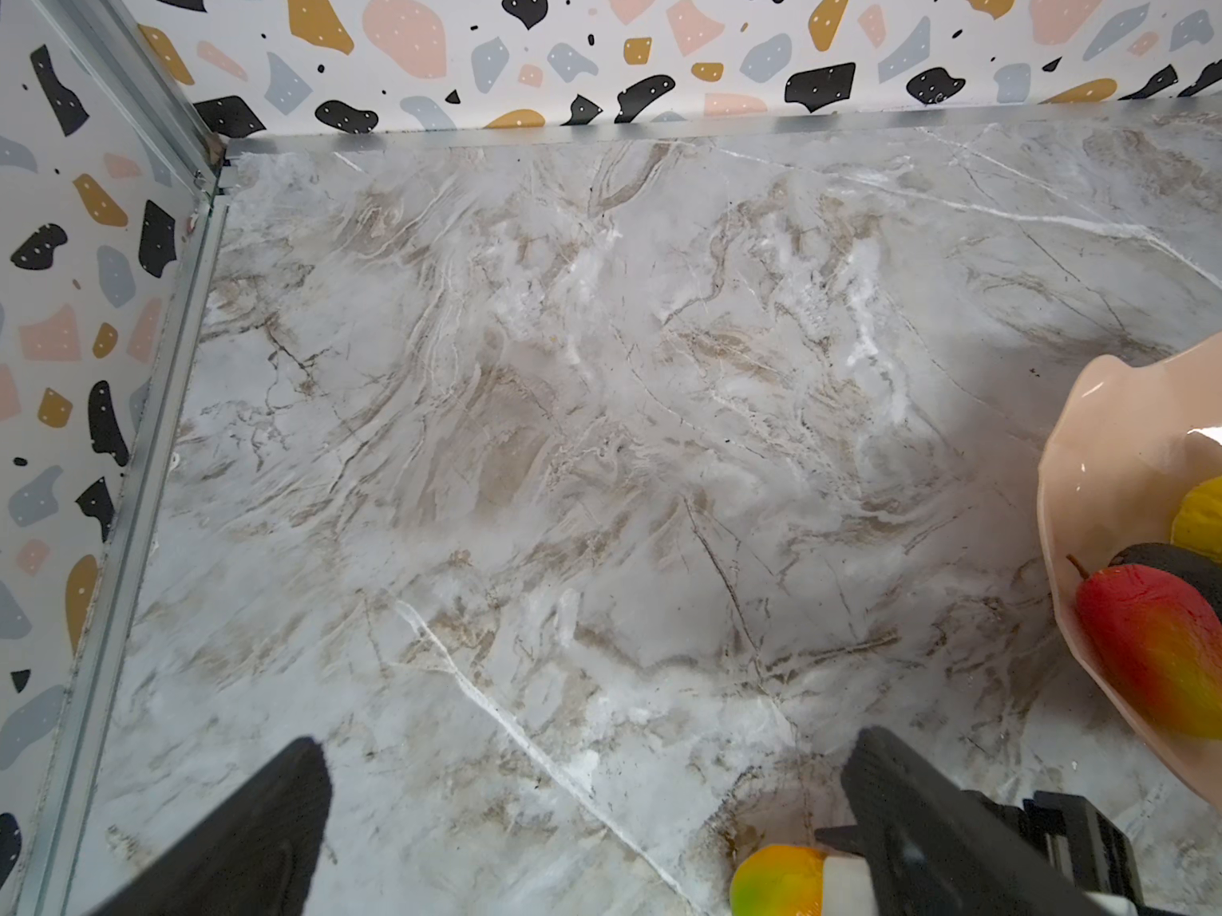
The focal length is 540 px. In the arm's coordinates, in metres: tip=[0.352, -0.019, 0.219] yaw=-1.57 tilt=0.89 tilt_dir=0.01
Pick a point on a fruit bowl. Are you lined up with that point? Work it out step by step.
Fruit bowl: pixel (1200, 415)
Where the gripper would land if lowered vertically: (587, 733)
Offset right in the image ≈ 0.354 m
Offset up in the image ≈ 0.153 m
Image right, in the arm's axes = (cos(yaw), sin(yaw)) = (cos(-1.57), sin(-1.57)) = (0.001, -1.000)
Image up, in the arm's axes = (-sin(yaw), cos(yaw)) = (1.000, 0.001)
Move = offset right × image right + offset up × image up = 0.354 × (0.001, -1.000) + 0.153 × (1.000, 0.001) = (0.153, -0.354) m
Target = tip + move = (0.352, -0.019) + (0.153, -0.354) = (0.505, -0.373) m
Length of the move = √(0.153² + (-0.354)²) = 0.386 m
Lined up (within 0.02 m)? 0.386 ≥ 0.02, so no
